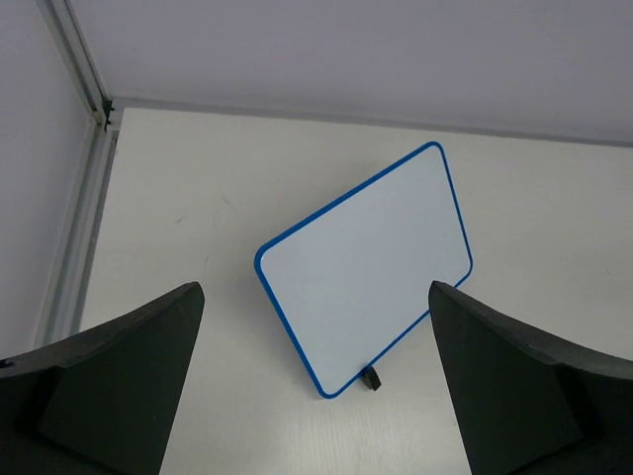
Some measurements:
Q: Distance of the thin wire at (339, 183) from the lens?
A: I can't see the thin wire here.
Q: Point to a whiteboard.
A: (366, 277)
